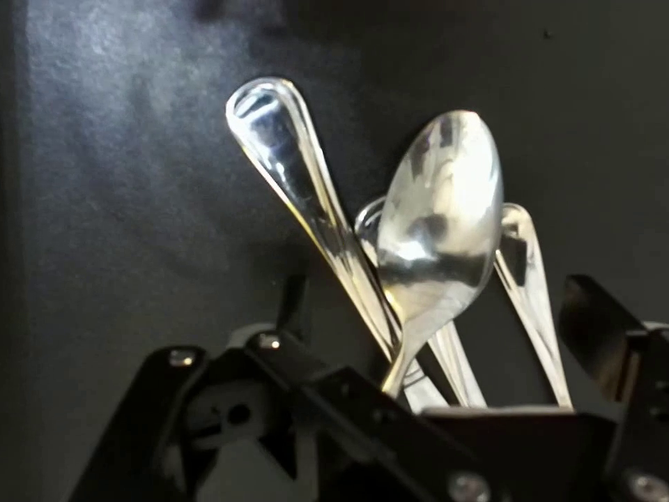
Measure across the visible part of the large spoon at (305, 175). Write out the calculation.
True span ≈ 8.2 cm
Endpoints: (246, 83), (382, 294)
Apparent span = √((382 − 246)² + (294 − 83)²) = 251 px
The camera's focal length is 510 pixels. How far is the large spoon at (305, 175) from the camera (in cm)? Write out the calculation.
Depth = focal length × true span ÷ apparent span = 510 × 8.2 ÷ 251 = 16.7 cm
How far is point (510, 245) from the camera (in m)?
0.180
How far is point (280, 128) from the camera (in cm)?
15.9
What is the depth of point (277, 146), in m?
0.160
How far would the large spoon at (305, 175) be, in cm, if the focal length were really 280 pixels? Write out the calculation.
Depth = focal length × true span ÷ apparent span = 280 × 8.2 ÷ 251 = 9.1 cm
